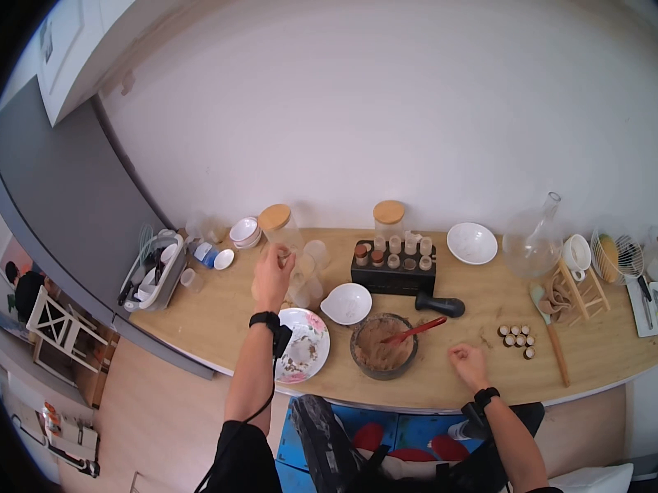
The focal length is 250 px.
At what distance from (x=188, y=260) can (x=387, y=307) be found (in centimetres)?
79.1

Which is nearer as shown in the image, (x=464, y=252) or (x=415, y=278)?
(x=415, y=278)

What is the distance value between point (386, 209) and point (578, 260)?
23.36 inches

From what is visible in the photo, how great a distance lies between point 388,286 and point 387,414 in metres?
0.695

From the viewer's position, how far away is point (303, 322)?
2.038ft

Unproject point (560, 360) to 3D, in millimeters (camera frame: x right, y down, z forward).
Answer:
(549, 281, 367)

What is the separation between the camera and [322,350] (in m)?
0.564

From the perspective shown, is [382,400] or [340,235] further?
[340,235]

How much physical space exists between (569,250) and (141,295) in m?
1.343

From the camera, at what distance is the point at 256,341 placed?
1.288ft

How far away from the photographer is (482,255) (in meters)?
0.619

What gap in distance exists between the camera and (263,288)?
469 mm

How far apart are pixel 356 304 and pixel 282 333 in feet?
0.722

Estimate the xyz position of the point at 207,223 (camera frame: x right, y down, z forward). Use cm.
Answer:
(-48.5, -9.1, 92.3)

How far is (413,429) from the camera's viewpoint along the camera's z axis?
2.674 feet

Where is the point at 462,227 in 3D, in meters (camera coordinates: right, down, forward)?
(0.386, -0.057, 0.664)

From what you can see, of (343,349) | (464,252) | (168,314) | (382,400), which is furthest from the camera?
(168,314)

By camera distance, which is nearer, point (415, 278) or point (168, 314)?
point (415, 278)

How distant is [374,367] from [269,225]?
18.58 inches

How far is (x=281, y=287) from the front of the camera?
19.01 inches

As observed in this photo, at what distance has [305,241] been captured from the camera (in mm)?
799

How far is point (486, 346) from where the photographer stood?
0.481 m

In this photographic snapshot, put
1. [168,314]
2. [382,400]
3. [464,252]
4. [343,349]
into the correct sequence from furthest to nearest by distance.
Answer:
[168,314] → [464,252] → [343,349] → [382,400]
